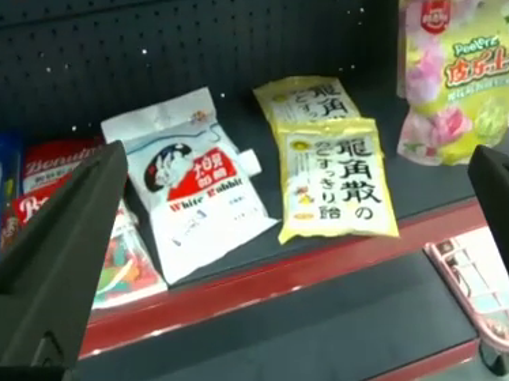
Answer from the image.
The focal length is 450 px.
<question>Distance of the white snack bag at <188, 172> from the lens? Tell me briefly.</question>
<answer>The white snack bag at <188, 172> lies at roughly 0.509 m from the camera.</answer>
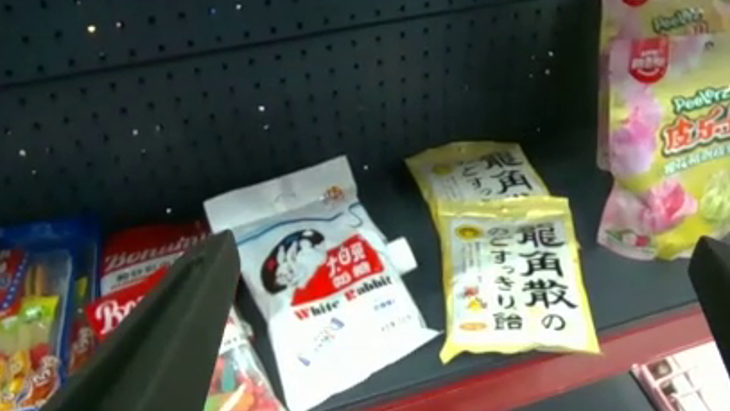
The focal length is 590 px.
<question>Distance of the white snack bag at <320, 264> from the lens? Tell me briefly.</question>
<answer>The white snack bag at <320, 264> lies at roughly 0.506 m from the camera.</answer>
